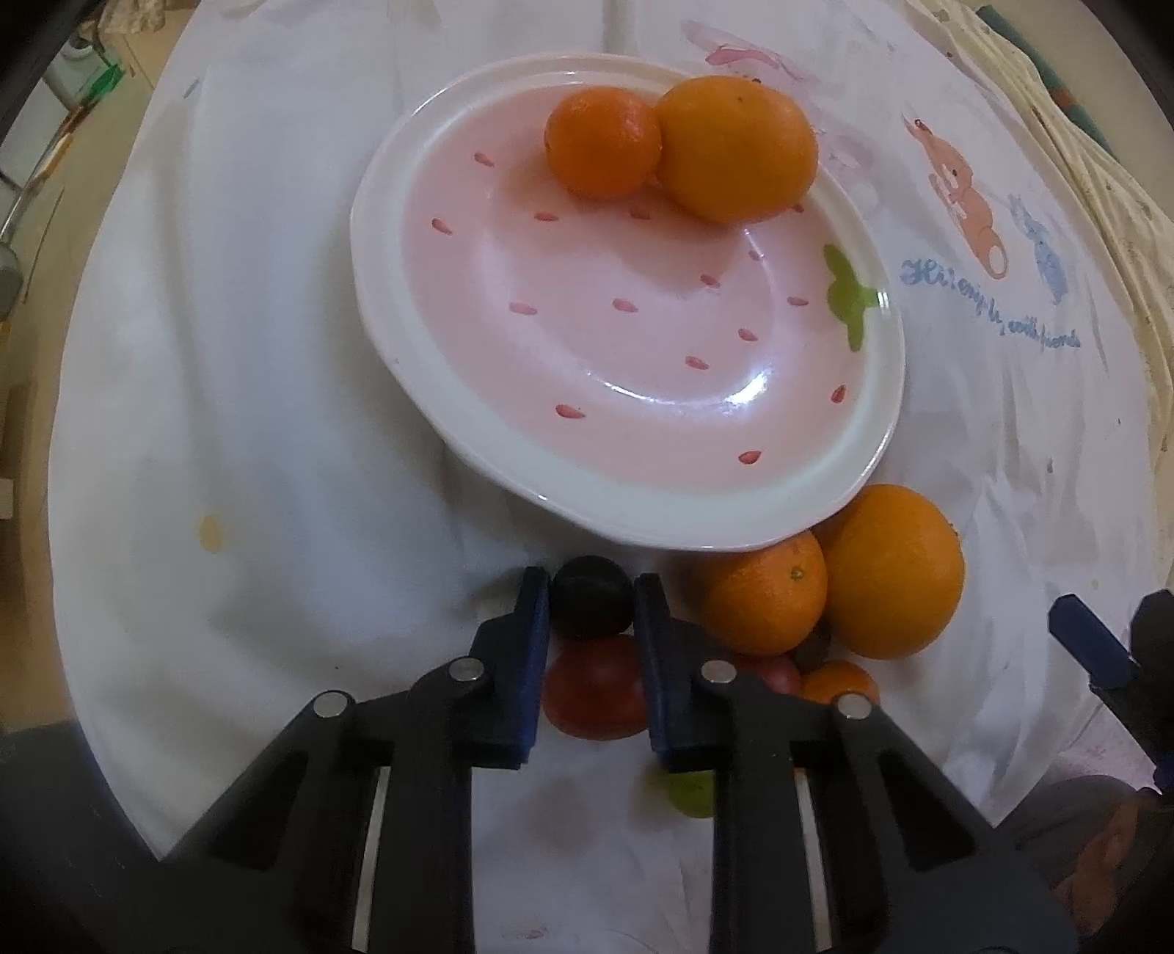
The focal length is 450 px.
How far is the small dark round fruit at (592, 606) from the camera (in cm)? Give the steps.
Actual size: about 2.2 cm
Edge pixels: (592, 555), (592, 638)
Size in the image = 638 - 555 = 83 px
Distance from the camera = focal length * actual size / size in the image = 450 * 2.2 / 83 = 11.9 cm
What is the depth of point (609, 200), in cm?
14.6
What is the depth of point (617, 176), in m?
0.12
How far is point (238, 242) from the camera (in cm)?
9.2
